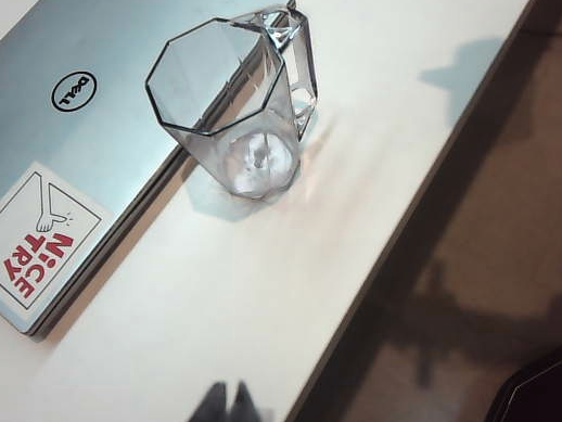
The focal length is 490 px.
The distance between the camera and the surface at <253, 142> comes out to 284 millimetres.
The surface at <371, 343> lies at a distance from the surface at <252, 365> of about 733 millimetres.
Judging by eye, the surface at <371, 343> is 990 millimetres from the camera.
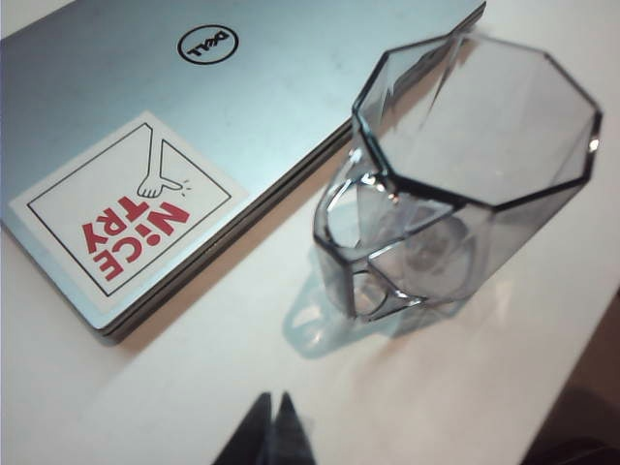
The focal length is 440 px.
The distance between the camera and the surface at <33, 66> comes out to 284 millimetres.
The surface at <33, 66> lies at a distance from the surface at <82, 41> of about 35 millimetres.
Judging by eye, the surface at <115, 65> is 284 millimetres from the camera.
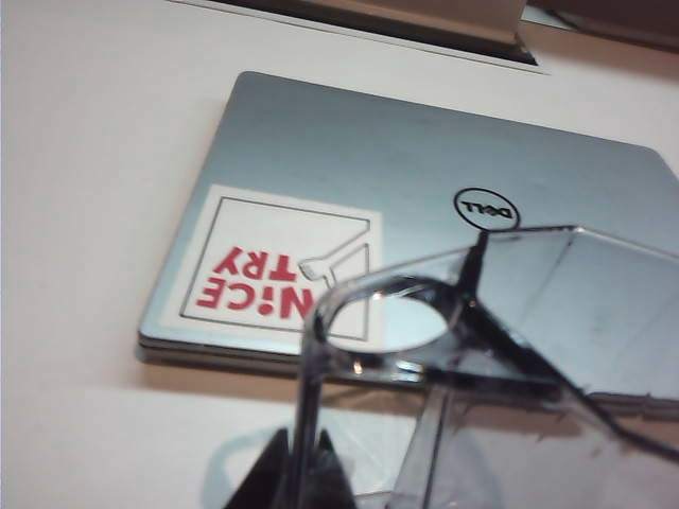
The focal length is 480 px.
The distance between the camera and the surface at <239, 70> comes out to 380 millimetres.
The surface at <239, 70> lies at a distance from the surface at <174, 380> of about 271 millimetres.
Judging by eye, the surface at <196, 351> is 188 millimetres from the camera.
